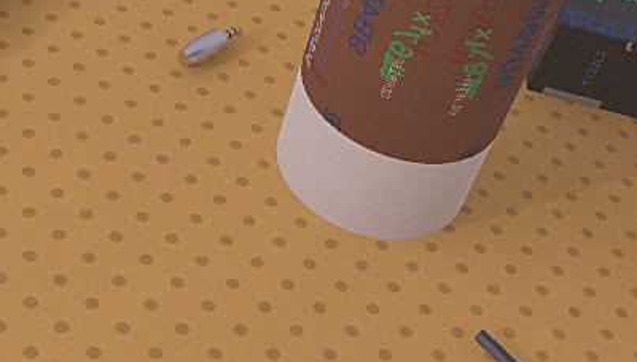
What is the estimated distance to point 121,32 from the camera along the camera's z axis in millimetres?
467

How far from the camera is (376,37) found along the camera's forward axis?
0.37m

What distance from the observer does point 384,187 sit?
403 millimetres

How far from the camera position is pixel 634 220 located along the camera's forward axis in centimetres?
46.5

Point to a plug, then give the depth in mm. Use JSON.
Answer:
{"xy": [206, 47], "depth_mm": 460}

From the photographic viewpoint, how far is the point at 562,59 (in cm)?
49.5

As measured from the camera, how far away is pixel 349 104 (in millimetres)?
387

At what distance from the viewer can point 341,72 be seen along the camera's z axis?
384 mm

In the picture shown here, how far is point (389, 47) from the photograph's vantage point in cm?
36.6
